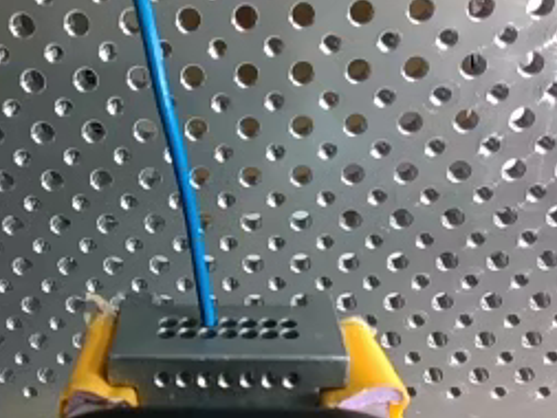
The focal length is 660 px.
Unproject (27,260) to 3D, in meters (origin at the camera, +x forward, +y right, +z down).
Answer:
(0.272, -0.106, 0.022)

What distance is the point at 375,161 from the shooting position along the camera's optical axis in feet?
0.822

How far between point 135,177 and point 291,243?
0.067 meters

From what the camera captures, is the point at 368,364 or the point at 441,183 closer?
the point at 368,364

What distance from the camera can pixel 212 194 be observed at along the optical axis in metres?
0.256

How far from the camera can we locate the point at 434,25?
0.756 feet

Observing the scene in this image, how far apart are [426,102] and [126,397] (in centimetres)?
16.7

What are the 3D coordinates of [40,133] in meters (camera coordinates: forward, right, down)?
(0.248, -0.091, -0.029)

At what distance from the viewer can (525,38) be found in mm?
233

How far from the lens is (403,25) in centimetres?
23.0

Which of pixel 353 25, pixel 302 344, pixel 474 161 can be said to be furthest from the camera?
pixel 474 161

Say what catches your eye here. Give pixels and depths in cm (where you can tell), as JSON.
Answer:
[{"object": "perforated table", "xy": [503, 122], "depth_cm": 24.5}, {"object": "blue cable", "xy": [177, 141]}]

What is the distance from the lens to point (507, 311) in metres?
0.279

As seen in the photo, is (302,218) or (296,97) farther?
(302,218)

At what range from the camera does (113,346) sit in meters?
0.112

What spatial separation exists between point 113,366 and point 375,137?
0.159 meters

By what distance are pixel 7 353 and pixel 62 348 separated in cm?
2.6

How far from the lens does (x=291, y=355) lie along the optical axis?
112mm
